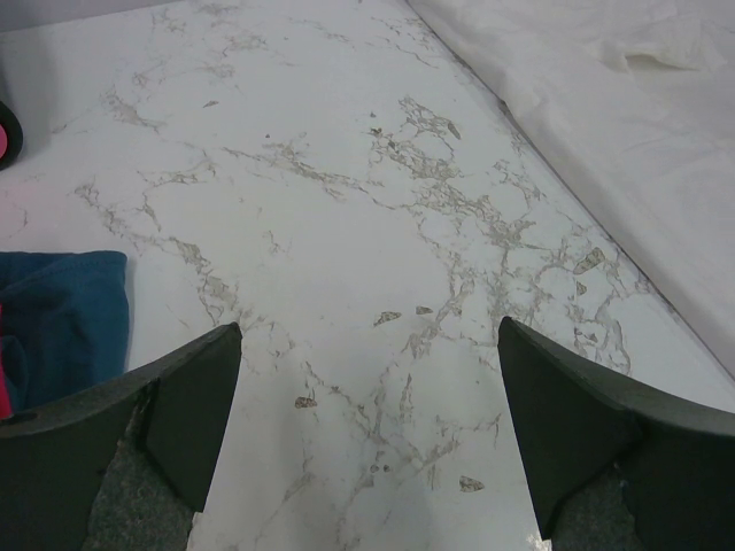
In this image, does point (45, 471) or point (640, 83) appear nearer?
point (45, 471)

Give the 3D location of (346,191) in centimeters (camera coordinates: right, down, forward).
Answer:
(-1.8, -5.6, 29.7)

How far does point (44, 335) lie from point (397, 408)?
17.4 cm

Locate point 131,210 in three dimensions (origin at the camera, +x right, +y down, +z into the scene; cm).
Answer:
(-15.6, -4.3, 28.8)

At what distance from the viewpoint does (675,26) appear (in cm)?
36.1

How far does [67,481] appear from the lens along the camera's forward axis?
0.07m

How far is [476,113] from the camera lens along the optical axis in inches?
13.42

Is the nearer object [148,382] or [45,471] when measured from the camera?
[45,471]

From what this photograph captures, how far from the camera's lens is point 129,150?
12.53 inches

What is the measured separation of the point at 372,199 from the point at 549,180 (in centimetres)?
12.0

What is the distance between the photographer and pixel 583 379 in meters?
0.10

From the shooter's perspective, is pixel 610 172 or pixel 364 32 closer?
pixel 610 172

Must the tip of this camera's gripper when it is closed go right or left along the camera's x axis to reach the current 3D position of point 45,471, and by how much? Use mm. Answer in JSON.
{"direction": "left", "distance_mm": 44}

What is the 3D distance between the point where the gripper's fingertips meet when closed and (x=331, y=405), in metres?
0.09

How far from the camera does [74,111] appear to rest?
341 mm

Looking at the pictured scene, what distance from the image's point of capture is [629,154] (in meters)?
0.30

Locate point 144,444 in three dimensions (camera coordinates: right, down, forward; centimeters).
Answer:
(-4.5, 3.3, 8.8)

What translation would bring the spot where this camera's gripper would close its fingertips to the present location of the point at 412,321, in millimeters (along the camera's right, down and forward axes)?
(23, 6, 96)

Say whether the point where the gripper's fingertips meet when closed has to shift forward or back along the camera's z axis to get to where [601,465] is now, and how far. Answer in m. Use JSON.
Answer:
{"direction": "back", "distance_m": 0.064}

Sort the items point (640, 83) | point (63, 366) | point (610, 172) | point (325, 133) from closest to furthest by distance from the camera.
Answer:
point (63, 366) < point (610, 172) < point (325, 133) < point (640, 83)

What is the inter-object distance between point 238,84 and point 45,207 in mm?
167

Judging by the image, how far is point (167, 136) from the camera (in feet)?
1.07

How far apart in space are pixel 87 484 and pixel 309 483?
14.4cm

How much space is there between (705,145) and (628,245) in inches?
4.76

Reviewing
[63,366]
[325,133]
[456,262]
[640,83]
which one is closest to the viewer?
[63,366]

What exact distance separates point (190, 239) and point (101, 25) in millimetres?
281

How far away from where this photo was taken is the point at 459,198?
29.4 centimetres
